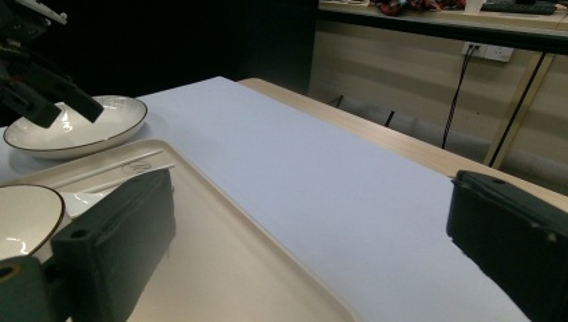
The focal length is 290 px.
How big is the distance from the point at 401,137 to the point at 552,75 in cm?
103.9

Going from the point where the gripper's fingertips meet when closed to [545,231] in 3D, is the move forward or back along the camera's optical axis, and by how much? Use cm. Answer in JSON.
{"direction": "back", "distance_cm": 5.3}

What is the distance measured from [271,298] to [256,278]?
0.022 meters

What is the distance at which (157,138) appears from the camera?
412 mm

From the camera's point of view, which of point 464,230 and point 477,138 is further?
point 477,138

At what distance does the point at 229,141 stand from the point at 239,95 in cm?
19.0

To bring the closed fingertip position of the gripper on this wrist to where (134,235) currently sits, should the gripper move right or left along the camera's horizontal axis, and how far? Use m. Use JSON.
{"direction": "left", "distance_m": 0.043}

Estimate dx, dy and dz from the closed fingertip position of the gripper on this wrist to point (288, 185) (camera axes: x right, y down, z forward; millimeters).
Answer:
(-3, 24, 238)

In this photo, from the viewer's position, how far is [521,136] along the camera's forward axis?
123.7 cm

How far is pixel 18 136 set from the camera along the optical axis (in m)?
0.408

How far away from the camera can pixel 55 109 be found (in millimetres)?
260

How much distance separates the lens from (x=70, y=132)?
0.459 metres

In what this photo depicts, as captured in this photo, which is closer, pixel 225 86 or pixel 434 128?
pixel 225 86

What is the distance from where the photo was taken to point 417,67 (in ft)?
4.578

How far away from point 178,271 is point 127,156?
0.712 ft

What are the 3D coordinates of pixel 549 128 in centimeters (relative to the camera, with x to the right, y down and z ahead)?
(107.0, -13.0, 116.1)

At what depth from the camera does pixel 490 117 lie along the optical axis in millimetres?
1273

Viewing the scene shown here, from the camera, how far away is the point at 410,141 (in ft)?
1.597

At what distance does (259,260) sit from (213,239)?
51 mm

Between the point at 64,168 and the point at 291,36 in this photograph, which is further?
the point at 291,36

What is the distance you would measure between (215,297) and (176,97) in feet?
1.523

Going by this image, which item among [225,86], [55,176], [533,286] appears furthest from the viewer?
[225,86]

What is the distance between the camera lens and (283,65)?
1236 millimetres

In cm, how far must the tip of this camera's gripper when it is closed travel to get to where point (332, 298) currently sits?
14.8

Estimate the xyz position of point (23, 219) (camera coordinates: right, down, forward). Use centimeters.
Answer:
(-21.6, 4.9, 24.0)

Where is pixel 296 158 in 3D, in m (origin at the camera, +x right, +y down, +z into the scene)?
(0.018, -0.002, 0.400)

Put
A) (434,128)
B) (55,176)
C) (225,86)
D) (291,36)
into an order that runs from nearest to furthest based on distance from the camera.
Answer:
(55,176), (225,86), (291,36), (434,128)
